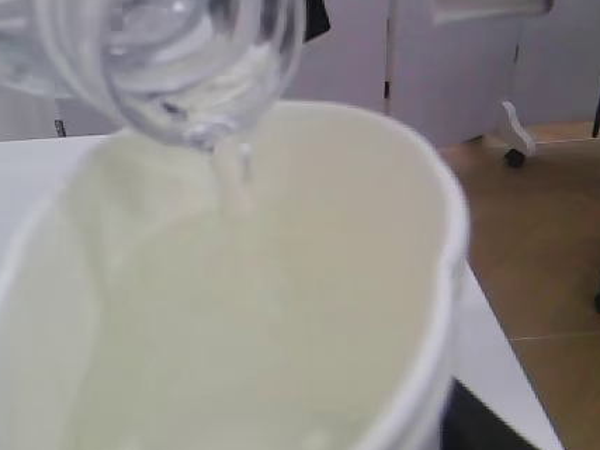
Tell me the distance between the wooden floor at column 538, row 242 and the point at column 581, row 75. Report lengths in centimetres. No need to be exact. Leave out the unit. 56
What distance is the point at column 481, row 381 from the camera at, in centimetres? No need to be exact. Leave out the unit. 30
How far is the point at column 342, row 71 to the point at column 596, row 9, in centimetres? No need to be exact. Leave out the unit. 66
